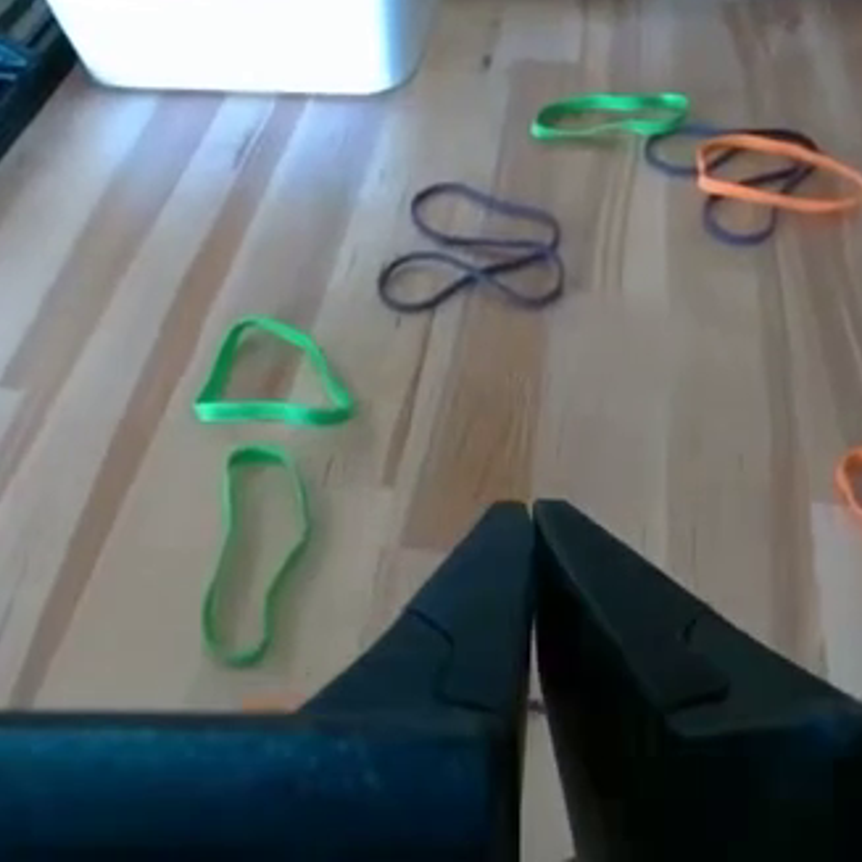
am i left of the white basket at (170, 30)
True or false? false
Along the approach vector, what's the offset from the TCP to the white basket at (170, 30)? 34.9 centimeters
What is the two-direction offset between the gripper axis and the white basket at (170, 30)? left 15.1 centimeters, then up 8.1 centimeters
